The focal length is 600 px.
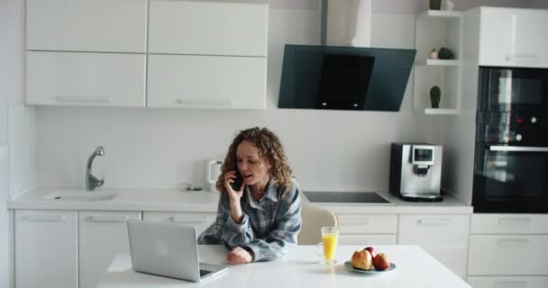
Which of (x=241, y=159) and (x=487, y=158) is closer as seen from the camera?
(x=241, y=159)

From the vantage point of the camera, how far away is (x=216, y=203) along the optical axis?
3.60 m

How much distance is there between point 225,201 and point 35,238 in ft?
5.39

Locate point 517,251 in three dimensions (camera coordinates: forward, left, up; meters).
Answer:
(3.75, -1.52, -0.67)

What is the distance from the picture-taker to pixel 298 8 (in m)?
4.03

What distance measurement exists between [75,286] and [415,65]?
2.62m

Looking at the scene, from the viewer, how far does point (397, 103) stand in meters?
4.08

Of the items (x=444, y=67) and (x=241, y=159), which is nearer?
(x=241, y=159)

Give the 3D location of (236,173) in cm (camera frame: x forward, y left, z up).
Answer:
(247, 15, -12)

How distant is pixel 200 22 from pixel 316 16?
2.73ft

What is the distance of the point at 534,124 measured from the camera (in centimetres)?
370

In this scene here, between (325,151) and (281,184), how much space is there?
5.70 ft

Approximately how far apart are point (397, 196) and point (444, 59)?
3.11 feet

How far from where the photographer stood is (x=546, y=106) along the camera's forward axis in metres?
3.69

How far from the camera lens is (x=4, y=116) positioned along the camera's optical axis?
3.39 metres

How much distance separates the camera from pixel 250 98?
3.72 m

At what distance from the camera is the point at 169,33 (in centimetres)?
364

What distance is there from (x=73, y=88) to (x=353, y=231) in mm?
1915

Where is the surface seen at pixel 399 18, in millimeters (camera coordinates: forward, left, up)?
(4105, -859, 859)

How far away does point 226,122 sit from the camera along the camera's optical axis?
4086 mm
